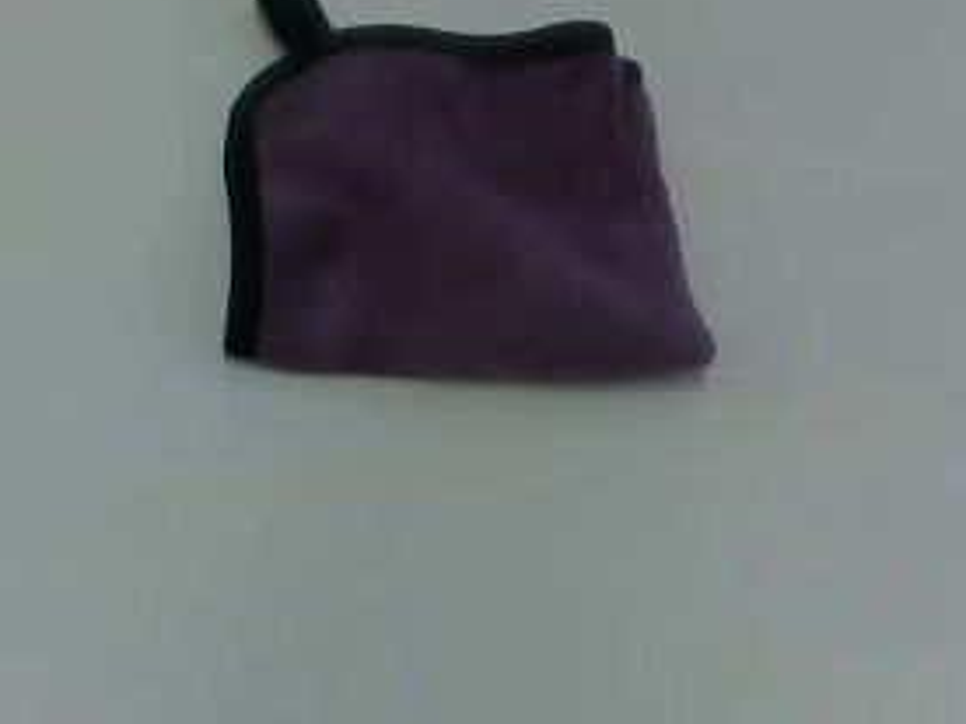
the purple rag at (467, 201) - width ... 12.1 cm
